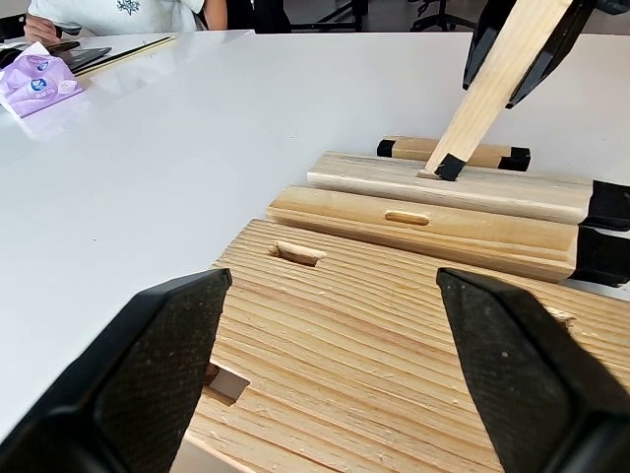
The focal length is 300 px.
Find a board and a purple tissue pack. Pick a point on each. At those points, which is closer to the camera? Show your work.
Board: pixel (340, 342), depth ≈ 15.3 cm
Purple tissue pack: pixel (37, 81), depth ≈ 50.6 cm
Comparison: 15.3 < 50.6
Answer: board
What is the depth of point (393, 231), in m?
0.203
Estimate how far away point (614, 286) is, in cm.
17.4
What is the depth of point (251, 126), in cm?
37.8
